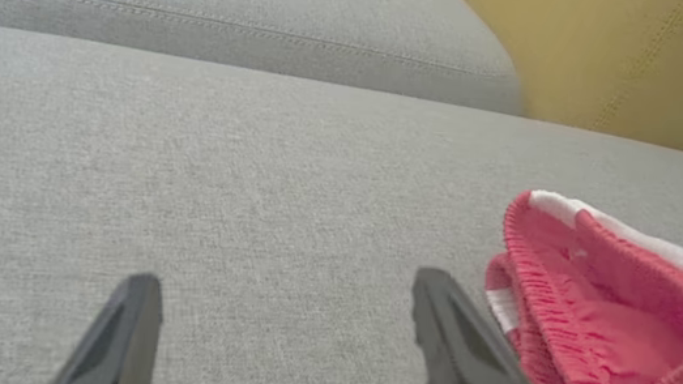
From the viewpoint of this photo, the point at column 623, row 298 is 234 millimetres away.
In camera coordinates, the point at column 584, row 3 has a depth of 704 millimetres.
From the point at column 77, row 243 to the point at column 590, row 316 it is 183 millimetres.
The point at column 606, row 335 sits 224 millimetres from the camera.
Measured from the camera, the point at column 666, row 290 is 217 millimetres away.
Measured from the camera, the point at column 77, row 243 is 218 millimetres away.
